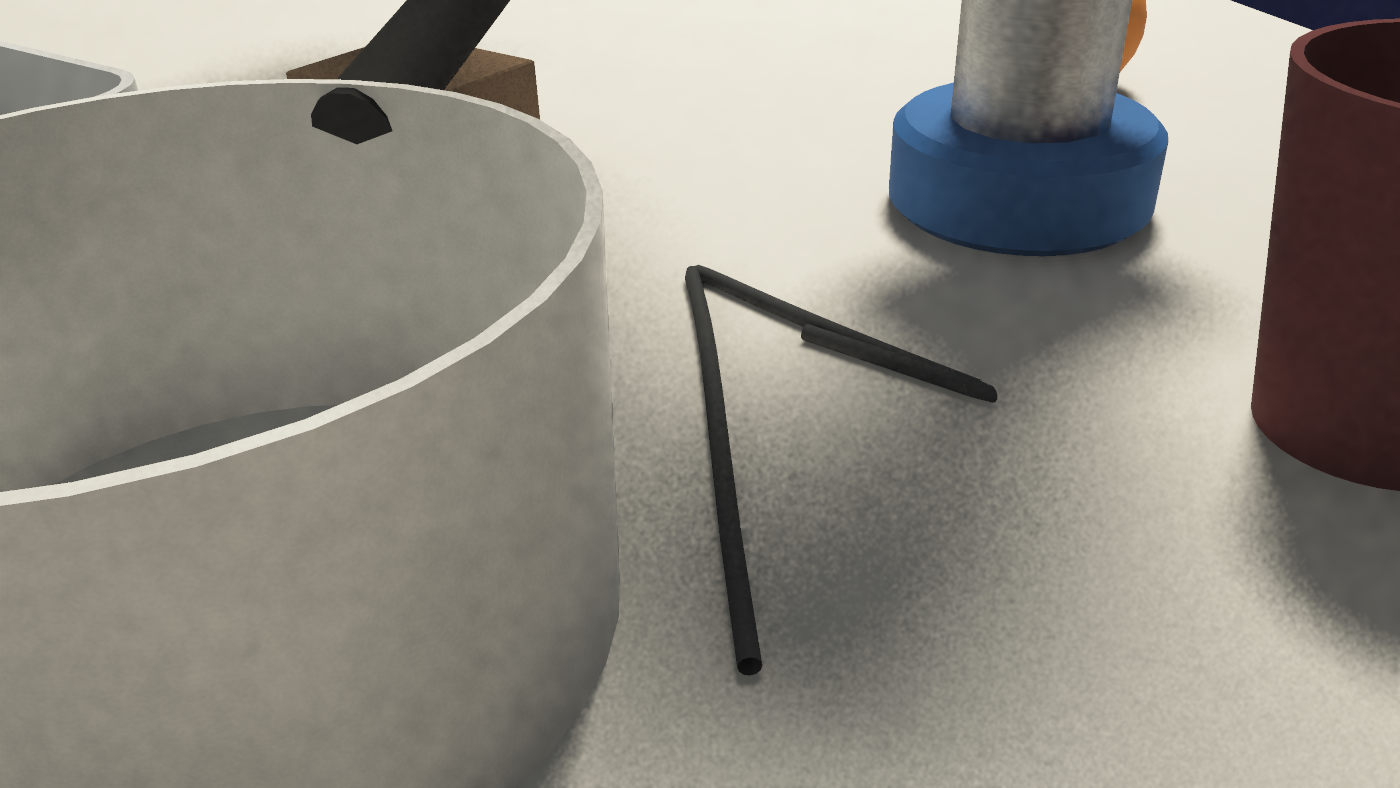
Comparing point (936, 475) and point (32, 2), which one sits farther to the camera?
point (32, 2)

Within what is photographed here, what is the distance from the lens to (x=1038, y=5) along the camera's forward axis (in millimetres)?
375

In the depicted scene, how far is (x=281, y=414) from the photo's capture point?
322 mm

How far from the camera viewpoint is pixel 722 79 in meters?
0.578

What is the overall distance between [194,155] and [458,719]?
16.7 cm

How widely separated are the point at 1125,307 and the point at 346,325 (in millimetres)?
240

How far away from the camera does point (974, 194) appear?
395 millimetres

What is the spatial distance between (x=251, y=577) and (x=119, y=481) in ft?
0.075

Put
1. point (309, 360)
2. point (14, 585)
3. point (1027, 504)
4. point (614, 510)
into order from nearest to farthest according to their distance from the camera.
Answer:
point (14, 585) < point (614, 510) < point (1027, 504) < point (309, 360)

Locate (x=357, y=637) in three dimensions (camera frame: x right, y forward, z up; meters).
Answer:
(-0.051, 0.173, -0.036)

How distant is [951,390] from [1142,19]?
0.278 m

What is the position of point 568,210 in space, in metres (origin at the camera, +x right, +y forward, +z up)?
(-0.028, 0.243, 0.039)

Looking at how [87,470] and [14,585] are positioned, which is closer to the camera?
[14,585]

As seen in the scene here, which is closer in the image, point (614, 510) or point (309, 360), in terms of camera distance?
point (614, 510)

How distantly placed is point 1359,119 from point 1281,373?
72 millimetres

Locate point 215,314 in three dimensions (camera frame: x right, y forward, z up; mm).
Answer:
(-128, 306, 21)

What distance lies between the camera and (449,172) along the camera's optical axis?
27.8 cm

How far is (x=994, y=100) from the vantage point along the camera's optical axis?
0.397 meters

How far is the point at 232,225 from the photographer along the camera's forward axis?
29.5cm

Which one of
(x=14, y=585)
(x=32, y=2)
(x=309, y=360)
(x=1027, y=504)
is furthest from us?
(x=32, y=2)

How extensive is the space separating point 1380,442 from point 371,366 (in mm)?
260

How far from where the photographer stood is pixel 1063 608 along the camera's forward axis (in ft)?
0.839

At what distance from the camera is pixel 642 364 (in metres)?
0.348
